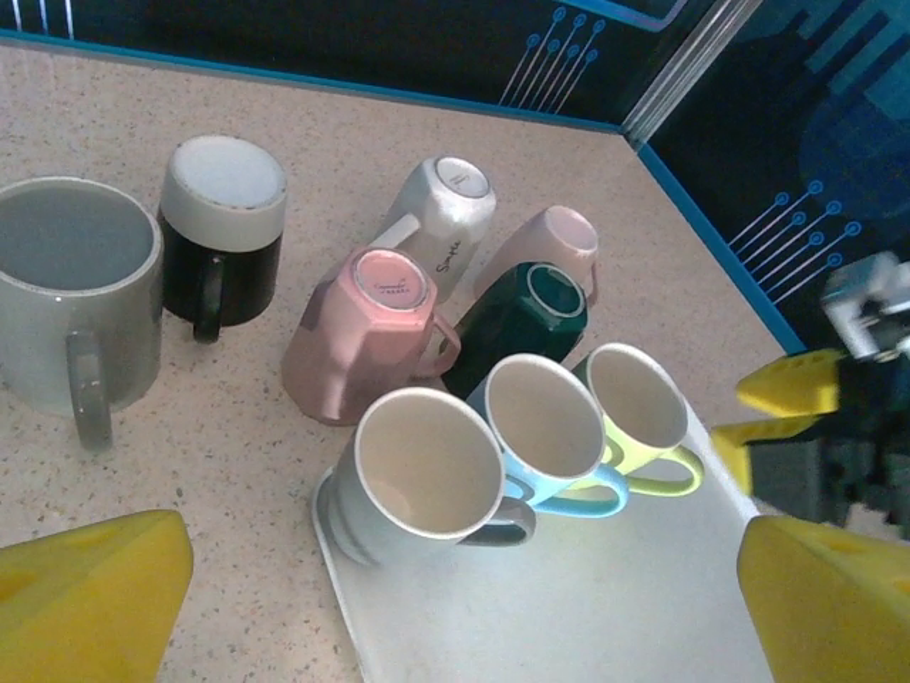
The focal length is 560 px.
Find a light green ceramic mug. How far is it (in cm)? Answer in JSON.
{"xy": [643, 406], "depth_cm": 39.6}
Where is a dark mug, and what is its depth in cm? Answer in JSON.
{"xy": [225, 185], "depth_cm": 32.4}
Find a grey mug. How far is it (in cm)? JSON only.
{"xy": [80, 245], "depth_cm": 25.3}
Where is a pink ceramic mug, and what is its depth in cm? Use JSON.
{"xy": [361, 337], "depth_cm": 31.5}
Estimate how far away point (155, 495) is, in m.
0.309
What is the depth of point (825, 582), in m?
0.073
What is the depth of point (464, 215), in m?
0.407
